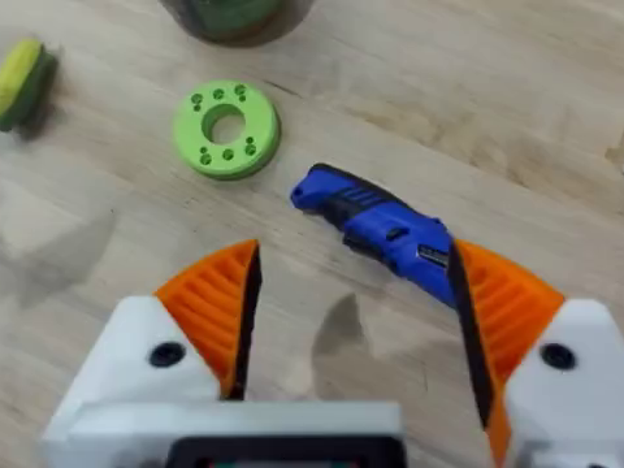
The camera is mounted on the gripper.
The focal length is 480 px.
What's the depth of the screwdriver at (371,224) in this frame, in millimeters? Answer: Roughly 359 millimeters.
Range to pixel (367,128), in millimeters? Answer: About 415 millimeters.
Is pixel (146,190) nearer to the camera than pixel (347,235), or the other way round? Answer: The closer one is pixel (347,235).
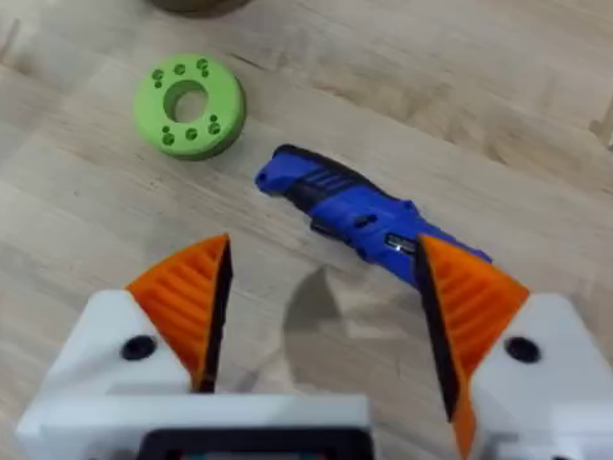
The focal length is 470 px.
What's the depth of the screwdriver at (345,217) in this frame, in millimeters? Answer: Roughly 337 millimeters.
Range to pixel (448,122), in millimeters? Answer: About 377 millimeters.
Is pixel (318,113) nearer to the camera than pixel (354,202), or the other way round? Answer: The closer one is pixel (354,202).
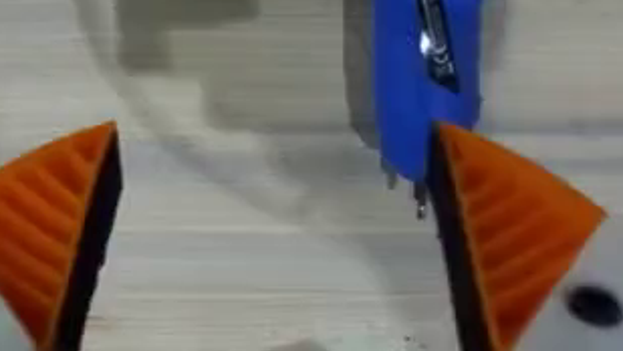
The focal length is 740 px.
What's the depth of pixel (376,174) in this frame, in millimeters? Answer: Roughly 376 millimeters.
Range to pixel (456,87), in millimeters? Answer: About 313 millimeters.
